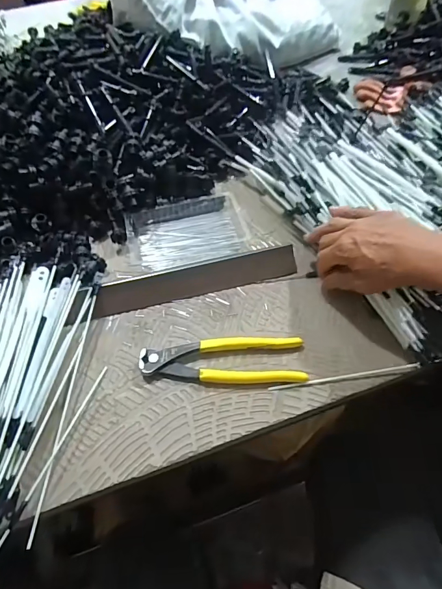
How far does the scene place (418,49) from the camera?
2.552 feet

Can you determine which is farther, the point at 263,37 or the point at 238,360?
the point at 263,37

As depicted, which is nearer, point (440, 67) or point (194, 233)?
point (194, 233)

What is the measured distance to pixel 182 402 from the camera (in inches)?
15.27

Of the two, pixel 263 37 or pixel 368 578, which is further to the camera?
pixel 263 37

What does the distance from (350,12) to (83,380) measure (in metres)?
1.097

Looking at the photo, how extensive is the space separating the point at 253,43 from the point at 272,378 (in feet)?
2.144

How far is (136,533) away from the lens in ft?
3.061

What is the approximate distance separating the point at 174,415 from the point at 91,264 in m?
0.218

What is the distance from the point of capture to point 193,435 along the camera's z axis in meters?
0.368

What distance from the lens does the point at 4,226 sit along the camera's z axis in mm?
483

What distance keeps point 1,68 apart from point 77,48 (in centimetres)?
12.0

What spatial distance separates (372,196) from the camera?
446mm

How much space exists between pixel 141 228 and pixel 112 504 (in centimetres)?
77.0

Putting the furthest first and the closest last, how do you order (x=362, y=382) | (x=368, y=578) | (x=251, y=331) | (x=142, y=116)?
(x=142, y=116)
(x=368, y=578)
(x=251, y=331)
(x=362, y=382)

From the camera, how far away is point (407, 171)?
490 mm

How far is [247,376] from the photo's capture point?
39.5 centimetres

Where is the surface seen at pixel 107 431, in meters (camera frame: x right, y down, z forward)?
(-0.110, 0.133, 0.372)

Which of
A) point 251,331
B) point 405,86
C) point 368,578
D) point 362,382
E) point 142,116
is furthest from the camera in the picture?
point 405,86

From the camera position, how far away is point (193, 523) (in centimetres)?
94.0

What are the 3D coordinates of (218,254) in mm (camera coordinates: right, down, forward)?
(-4, -52, 503)

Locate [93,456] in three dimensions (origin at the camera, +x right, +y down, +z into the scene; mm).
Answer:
(-119, 152, 359)

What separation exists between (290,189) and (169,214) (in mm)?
163
